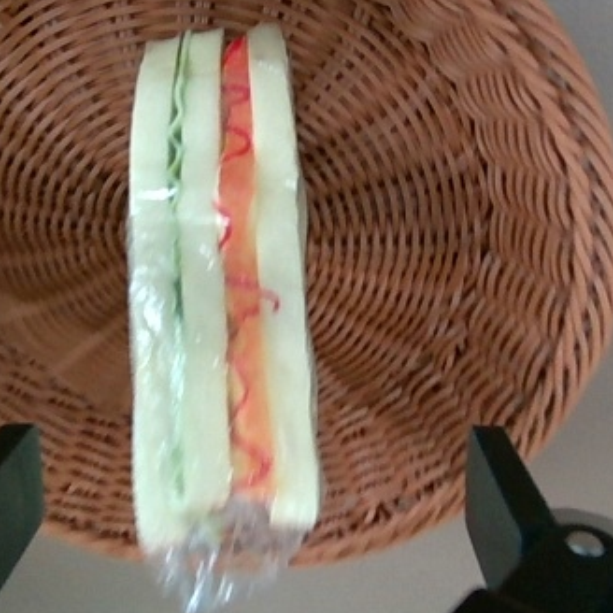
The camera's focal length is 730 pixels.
Is the gap between the fingertips and the sandwich @ [223, 305] smaller than 100 millimeters?
yes
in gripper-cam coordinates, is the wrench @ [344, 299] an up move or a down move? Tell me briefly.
I don't see any wrench in this image.
Locate the basket with one point.
[458, 137]
